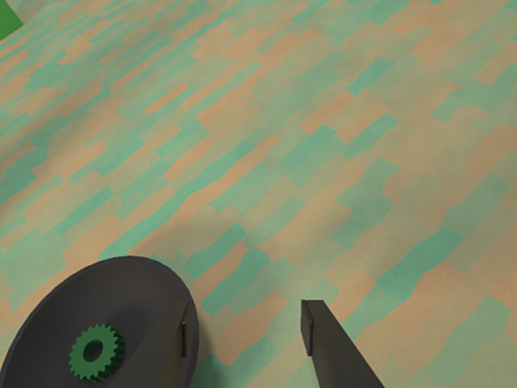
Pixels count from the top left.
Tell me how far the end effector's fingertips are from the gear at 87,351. The fingertips are 81 millimetres from the gear at 87,351.
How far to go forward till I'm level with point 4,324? 60 millimetres or so.
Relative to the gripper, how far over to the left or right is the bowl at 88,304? That's 76 millimetres left.
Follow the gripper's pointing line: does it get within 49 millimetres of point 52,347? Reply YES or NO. NO
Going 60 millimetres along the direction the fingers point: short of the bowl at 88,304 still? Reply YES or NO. NO
